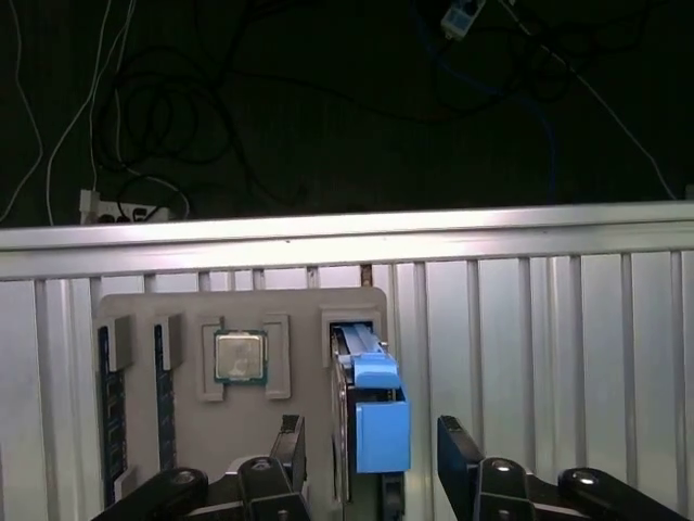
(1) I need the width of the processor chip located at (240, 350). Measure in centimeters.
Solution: Looks like 3.4 cm.
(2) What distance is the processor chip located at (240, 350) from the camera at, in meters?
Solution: Maybe 0.295 m.
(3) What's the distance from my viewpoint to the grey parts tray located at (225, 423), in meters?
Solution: 0.308 m.
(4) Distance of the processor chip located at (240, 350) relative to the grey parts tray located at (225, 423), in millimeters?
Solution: I'd say 59 mm.
